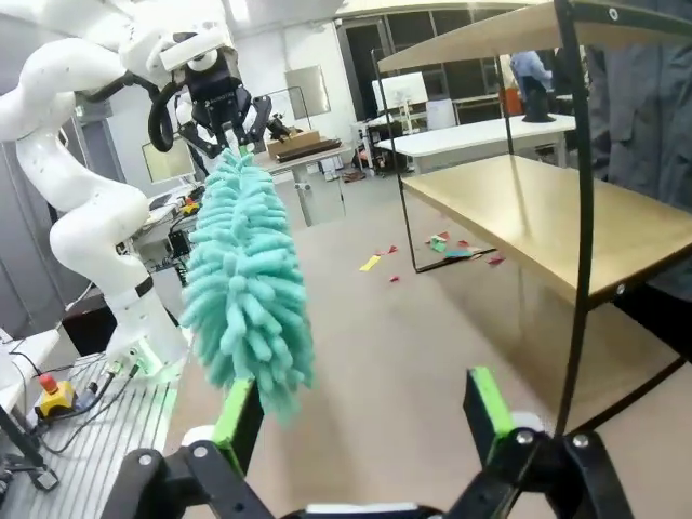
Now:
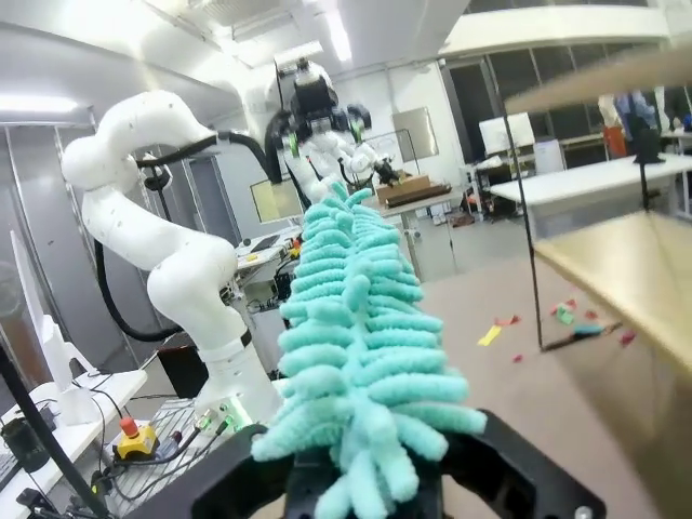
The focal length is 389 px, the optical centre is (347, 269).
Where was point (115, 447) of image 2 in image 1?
[37, 408]
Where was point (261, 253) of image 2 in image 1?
[154, 212]
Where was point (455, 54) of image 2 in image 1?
[352, 14]
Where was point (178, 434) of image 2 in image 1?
[94, 384]
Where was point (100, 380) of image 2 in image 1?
[14, 344]
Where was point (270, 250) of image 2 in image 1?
[163, 208]
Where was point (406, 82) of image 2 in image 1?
[300, 41]
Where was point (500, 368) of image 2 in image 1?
[379, 288]
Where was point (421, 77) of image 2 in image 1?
[316, 36]
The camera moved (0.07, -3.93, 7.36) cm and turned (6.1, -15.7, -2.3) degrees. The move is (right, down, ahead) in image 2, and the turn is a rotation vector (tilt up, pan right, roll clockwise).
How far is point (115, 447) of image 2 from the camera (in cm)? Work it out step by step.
In image 1: (37, 408)
Lens distortion: too large to triangulate
Depth by eye ≈ 72.4 cm
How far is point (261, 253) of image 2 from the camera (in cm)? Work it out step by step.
In image 1: (154, 212)
Lens distortion: too large to triangulate
Depth by eye ≈ 238.9 cm
